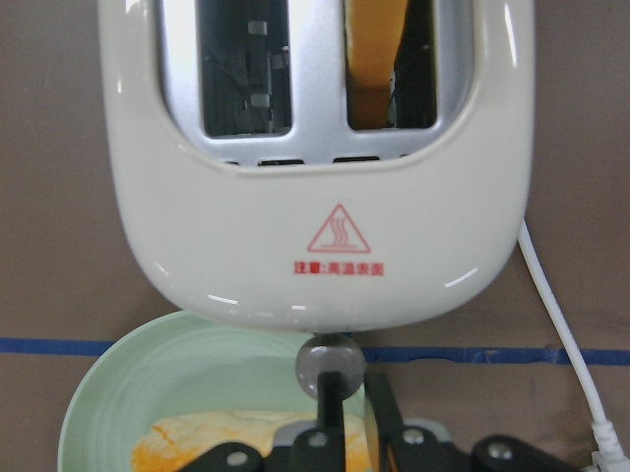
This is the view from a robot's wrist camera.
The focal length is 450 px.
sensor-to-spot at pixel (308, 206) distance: 5 inches
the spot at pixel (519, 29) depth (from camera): 5 inches
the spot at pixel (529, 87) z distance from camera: 5 inches
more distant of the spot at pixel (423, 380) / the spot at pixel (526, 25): the spot at pixel (423, 380)
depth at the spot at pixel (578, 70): 11 inches
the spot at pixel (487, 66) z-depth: 5 inches
